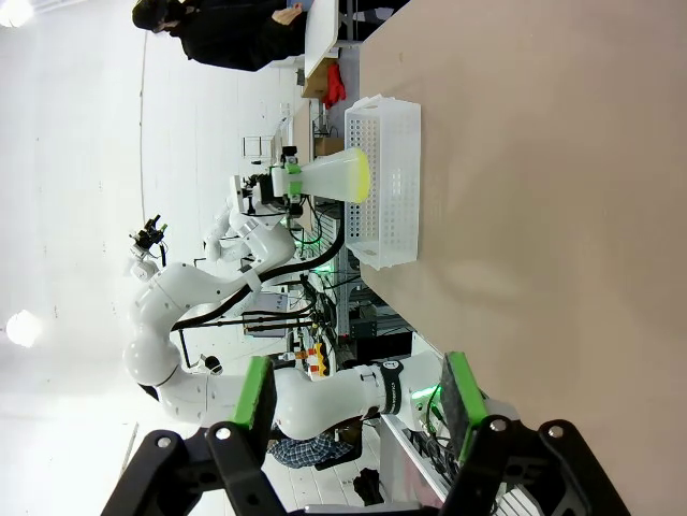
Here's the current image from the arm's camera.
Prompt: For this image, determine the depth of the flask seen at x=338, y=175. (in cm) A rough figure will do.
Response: 69 cm

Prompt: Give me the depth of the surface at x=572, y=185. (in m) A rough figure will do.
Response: 0.32 m

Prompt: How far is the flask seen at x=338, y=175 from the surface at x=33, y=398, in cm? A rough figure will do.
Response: 505 cm

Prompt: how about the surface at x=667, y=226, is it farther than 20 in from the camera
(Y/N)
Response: N

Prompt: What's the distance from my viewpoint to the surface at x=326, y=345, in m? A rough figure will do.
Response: 1.95 m

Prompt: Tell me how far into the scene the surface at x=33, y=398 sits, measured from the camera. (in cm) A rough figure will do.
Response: 347 cm

